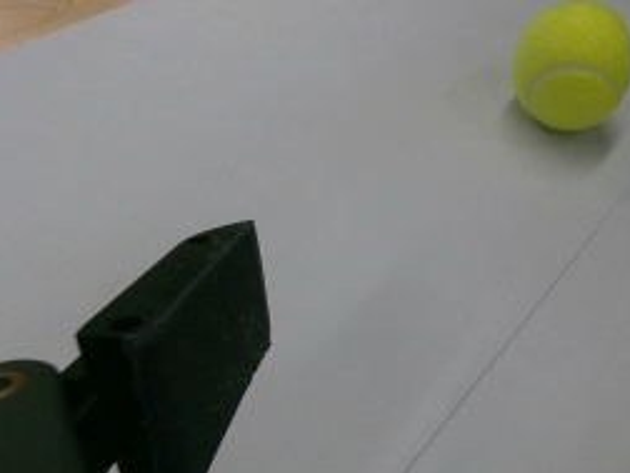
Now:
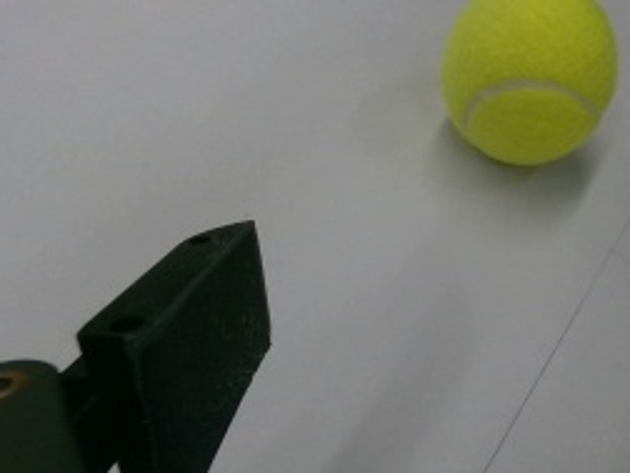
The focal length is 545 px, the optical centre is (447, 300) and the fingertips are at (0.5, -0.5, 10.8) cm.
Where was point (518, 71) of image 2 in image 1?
[568, 58]
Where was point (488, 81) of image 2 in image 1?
[547, 65]
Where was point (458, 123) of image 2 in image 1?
[522, 98]
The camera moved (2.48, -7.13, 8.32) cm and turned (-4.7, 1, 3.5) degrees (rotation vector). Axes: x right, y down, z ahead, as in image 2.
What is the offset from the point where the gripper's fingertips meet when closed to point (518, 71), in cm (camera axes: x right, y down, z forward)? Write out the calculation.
Same point in image 1: (568, 58)
Lens distortion: small
With the camera's turn undone = (568, 58) rotated by (4.7, -1, -3.5) degrees = (546, -4)
Parallax in y = -4 - 71 = -75 px
Pixels from centre = -4 - 300 = -304 px
Depth = (focal length * move down - pixels from centre * move ahead) / parallax = (545 * (-7.13) - (-304) * 8.32) / (-75) = (-3885.85 - (-2529.28)) / (-75) = -1356.57 / (-75) = 18.1 cm
Right of the camera = (x - centre x) * depth / focal length = (518 - 447) * 18.1 / 545 = 2.4 cm
Down from the camera = (y - centre y) * depth / focal length = (71 - 300) * 18.1 / 545 = -7.6 cm
Offset = (right, down, depth) - fingertips = (2.4, -7.6, 18.1) - (0.5, -0.5, 10.8) = (1.9, -7.1, 7.3) cm
Between the fingers? no
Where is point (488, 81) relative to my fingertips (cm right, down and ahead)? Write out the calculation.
Same point in image 1: (547, 65)
Lens distortion: small
With the camera's turn undone = (547, 65) rotated by (4.7, -1, -3.5) degrees = (525, 5)
Parallax in y = 5 - 81 = -76 px
Pixels from centre = 5 - 300 = -295 px
Depth = (focal length * move down - pixels from centre * move ahead) / parallax = (545 * (-7.13) - (-295) * 8.32) / (-76) = (-3885.85 - (-2454.4)) / (-76) = -1431.45 / (-76) = 18.8 cm
Right of the camera = (x - centre x) * depth / focal length = (488 - 447) * 18.8 / 545 = 1.4 cm
Down from the camera = (y - centre y) * depth / focal length = (81 - 300) * 18.8 / 545 = -7.6 cm
Offset = (right, down, depth) - fingertips = (1.4, -7.6, 18.8) - (0.5, -0.5, 10.8) = (0.9, -7.1, 8.0) cm
Between the fingers? no
